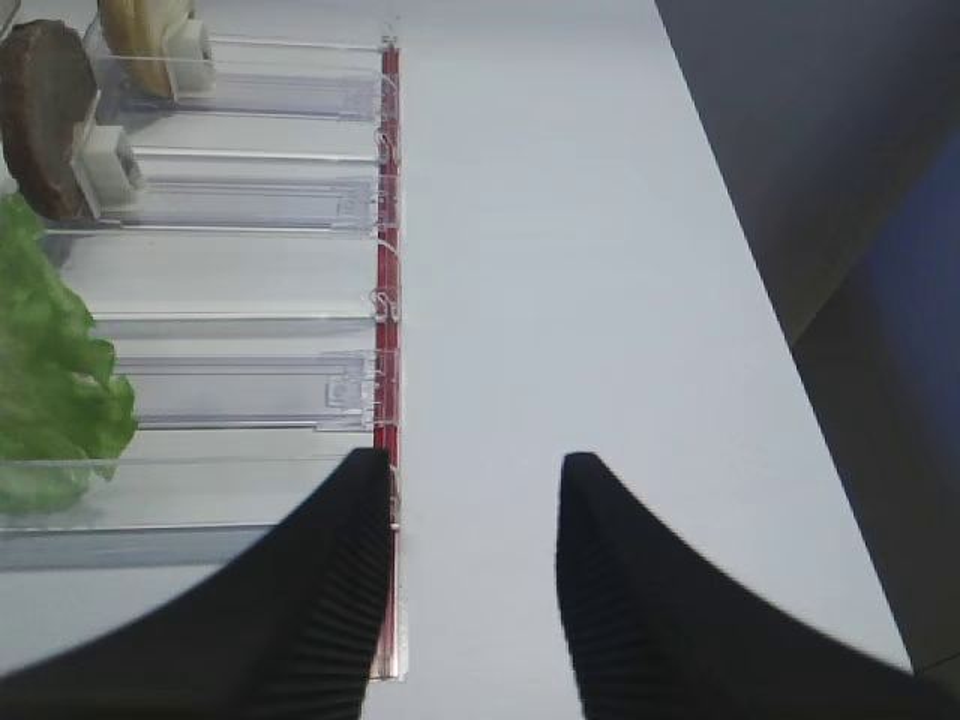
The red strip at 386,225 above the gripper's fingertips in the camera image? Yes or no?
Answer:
Yes.
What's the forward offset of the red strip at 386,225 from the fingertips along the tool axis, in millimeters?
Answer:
285 mm in the pointing direction.
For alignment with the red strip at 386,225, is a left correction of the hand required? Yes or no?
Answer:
Yes
